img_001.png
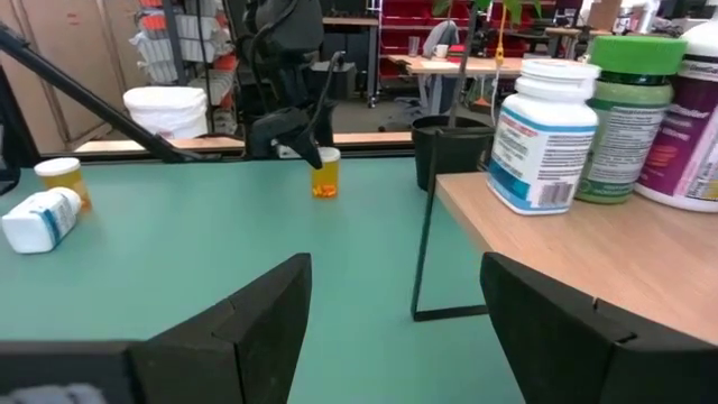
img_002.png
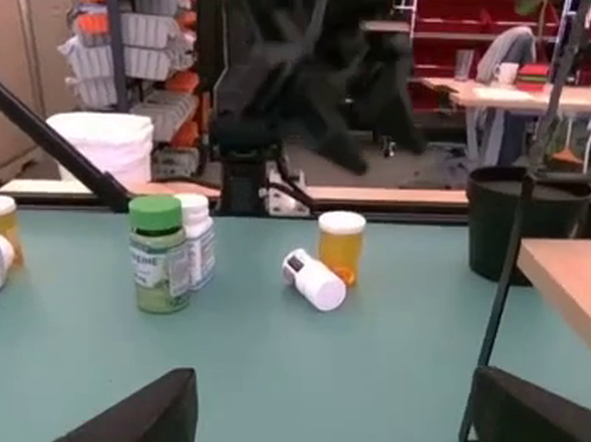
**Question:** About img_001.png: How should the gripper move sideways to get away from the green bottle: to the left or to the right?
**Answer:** left

